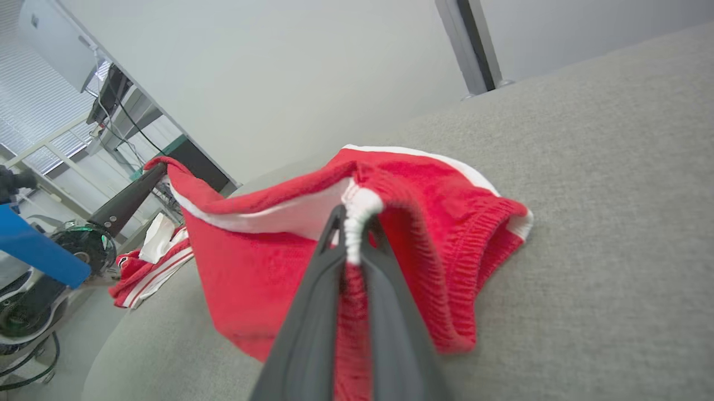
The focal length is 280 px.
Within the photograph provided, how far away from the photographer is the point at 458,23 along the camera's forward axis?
53.0cm

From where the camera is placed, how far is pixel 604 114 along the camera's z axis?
19.5cm

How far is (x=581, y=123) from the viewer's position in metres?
0.200

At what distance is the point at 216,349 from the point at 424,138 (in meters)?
0.301

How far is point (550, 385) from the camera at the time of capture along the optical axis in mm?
108

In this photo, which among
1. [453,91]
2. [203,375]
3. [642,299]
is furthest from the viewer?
[453,91]

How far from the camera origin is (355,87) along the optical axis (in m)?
0.687

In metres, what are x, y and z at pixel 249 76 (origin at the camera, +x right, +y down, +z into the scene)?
(-0.304, -0.347, 0.773)

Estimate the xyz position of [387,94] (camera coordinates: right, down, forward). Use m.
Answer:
(0.077, -0.253, 0.671)

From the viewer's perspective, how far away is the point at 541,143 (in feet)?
0.677

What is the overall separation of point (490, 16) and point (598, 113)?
0.416 metres

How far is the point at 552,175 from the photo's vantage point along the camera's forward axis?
179 millimetres

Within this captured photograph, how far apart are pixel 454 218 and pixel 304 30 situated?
65.5 centimetres

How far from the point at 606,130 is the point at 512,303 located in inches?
5.69

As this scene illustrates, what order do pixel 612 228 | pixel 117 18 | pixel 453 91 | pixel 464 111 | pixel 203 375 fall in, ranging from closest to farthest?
pixel 612 228
pixel 203 375
pixel 464 111
pixel 453 91
pixel 117 18

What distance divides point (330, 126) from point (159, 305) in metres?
0.587

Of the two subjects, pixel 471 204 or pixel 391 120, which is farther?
pixel 391 120

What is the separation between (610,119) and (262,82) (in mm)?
787

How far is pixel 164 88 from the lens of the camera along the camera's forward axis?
0.919 meters

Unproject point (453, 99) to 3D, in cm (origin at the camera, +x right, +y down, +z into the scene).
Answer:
(22.4, -22.6, 62.5)

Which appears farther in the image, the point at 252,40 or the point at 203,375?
the point at 252,40

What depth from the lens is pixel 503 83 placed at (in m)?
0.565
